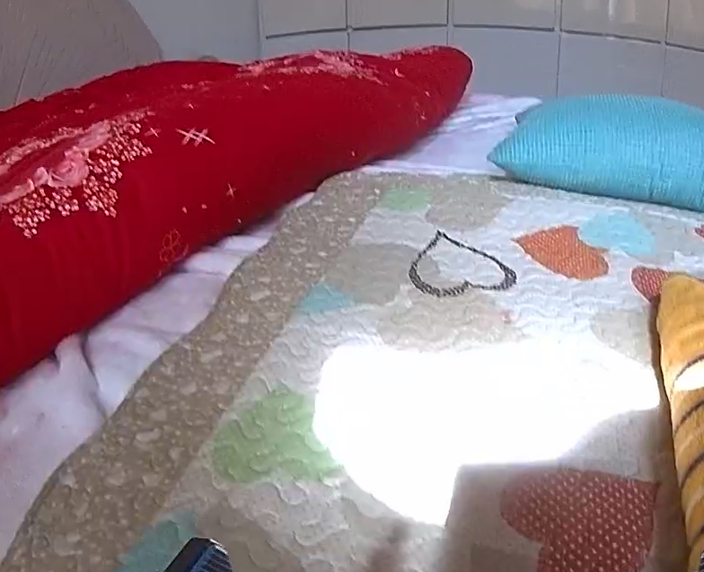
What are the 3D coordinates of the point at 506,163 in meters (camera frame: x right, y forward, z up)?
(0.194, 0.686, 0.163)

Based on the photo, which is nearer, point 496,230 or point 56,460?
point 56,460

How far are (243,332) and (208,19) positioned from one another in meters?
1.975

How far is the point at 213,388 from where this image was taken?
388mm

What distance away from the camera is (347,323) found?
45.3 cm

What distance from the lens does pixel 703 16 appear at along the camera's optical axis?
165.8cm

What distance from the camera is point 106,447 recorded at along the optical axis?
0.339 m

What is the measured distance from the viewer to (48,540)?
26.8 cm

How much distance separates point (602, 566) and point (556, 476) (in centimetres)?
6.6

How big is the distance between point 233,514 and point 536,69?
215.8cm

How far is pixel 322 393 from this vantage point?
0.375 metres

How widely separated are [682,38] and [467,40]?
0.863 metres

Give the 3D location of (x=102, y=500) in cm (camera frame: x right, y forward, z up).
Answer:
(-15.7, 29.4, -12.0)

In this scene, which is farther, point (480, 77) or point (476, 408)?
point (480, 77)

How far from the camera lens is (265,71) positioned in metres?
0.837

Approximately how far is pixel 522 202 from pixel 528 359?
1.021 feet

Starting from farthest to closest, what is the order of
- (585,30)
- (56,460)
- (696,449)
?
(585,30) > (56,460) > (696,449)

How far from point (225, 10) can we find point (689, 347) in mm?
2294

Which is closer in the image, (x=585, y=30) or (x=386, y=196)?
(x=386, y=196)

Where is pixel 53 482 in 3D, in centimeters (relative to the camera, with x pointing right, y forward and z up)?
(-20.5, 31.2, -11.7)

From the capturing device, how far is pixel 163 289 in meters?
0.557

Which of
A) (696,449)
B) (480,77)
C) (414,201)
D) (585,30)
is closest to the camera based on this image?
(696,449)

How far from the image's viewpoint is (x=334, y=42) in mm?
2274
